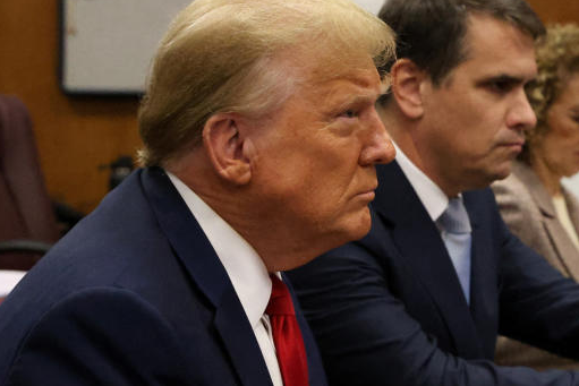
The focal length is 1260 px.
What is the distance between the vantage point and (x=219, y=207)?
1.28 meters

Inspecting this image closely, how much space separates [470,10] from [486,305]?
482 millimetres

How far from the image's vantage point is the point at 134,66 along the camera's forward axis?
219 inches

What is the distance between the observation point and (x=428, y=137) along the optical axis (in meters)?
2.01

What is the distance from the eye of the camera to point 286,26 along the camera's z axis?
1.23 metres

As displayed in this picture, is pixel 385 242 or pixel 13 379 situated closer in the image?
pixel 13 379

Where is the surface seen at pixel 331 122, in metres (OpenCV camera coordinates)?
(0.04, -0.07, 1.28)

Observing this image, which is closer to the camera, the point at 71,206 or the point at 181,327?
the point at 181,327

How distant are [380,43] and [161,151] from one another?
27 cm

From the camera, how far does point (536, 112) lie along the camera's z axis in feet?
9.38

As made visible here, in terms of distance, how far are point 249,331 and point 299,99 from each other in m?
0.23

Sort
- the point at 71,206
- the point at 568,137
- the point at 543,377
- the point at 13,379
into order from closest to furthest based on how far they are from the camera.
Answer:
the point at 13,379 → the point at 543,377 → the point at 568,137 → the point at 71,206

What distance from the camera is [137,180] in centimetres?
128

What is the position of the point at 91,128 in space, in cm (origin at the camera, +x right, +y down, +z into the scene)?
(-87, -29, 568)

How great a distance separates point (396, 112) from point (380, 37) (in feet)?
2.24

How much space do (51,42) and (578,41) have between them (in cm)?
335

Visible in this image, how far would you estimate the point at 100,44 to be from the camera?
5612 millimetres

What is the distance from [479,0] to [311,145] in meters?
0.84

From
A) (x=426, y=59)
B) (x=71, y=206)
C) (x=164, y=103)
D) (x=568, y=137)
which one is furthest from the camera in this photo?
(x=71, y=206)

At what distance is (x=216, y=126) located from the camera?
1239 mm

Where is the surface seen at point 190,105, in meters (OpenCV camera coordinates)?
(-0.10, -0.09, 1.25)

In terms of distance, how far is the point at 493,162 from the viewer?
2004 millimetres

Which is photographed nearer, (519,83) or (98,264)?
(98,264)
